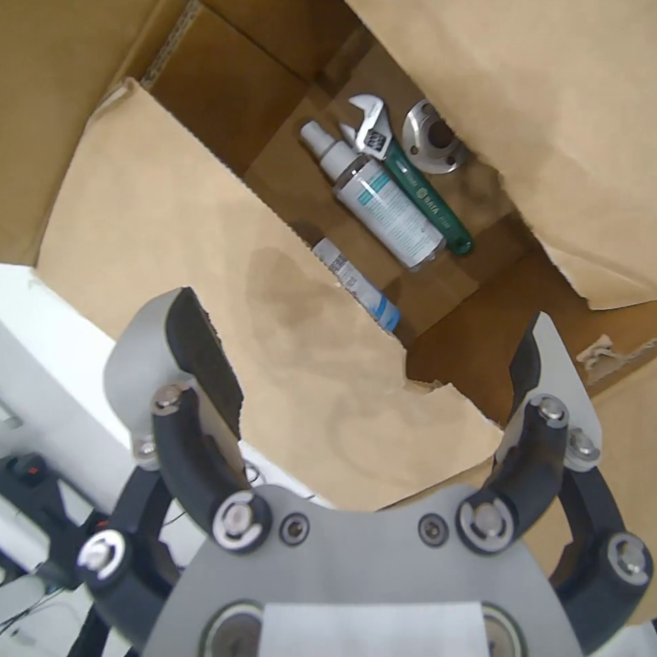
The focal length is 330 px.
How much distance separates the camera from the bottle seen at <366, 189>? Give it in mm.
251 mm.
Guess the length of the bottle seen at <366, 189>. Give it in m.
0.146 m.
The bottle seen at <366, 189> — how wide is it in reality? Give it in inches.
1.6 in.
